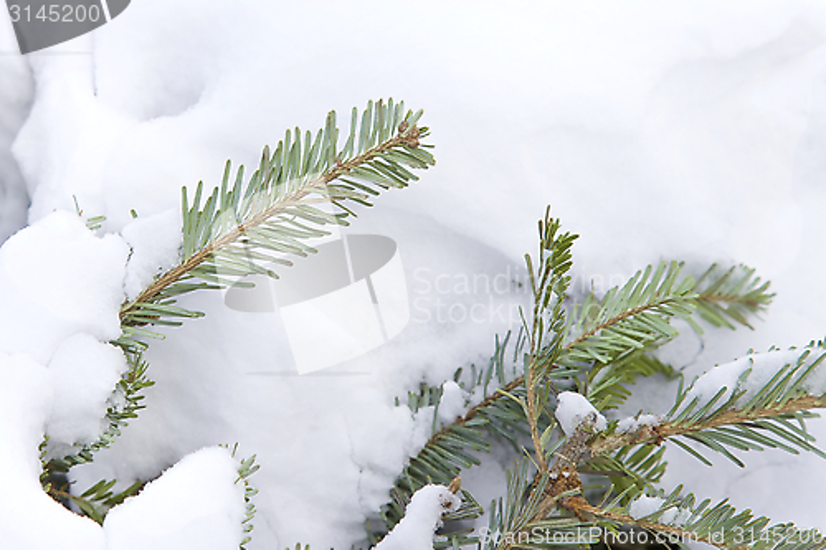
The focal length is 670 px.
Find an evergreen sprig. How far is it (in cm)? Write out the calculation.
Pixel: (253, 245)
Edges: (42, 483), (392, 99)
Apparent span = sqrt((392 - 42)^2 + (483 - 99)^2) = 520 px
Actual span: about 20.0 cm
Distance = focal length * actual span / apparent span = 670 * 20.0 / 520 = 25.8 cm
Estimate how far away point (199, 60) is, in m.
0.34
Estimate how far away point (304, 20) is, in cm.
33.0
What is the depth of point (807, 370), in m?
0.25
